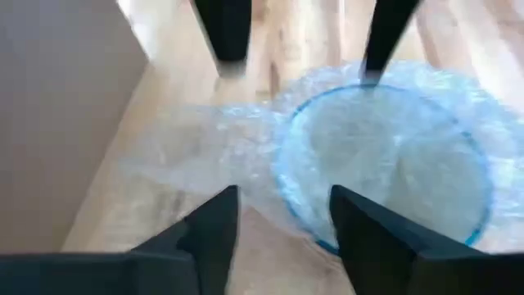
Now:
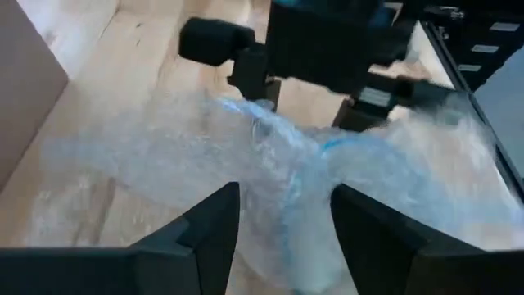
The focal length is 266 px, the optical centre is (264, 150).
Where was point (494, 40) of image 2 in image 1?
out of view
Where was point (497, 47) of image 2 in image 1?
out of view
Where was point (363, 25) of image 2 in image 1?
moved
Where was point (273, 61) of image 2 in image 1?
moved
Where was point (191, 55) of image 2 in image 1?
moved
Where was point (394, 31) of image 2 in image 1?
moved
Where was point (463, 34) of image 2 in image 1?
out of view
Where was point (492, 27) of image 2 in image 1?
out of view
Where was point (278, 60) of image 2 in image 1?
moved
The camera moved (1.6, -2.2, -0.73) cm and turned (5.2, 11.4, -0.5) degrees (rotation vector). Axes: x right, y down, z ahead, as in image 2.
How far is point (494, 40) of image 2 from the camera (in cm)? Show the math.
Same point in image 1: out of view, so can't triangulate
Depth ≈ 47.5 cm
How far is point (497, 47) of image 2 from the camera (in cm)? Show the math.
Same point in image 1: out of view, so can't triangulate
Depth ≈ 48.6 cm
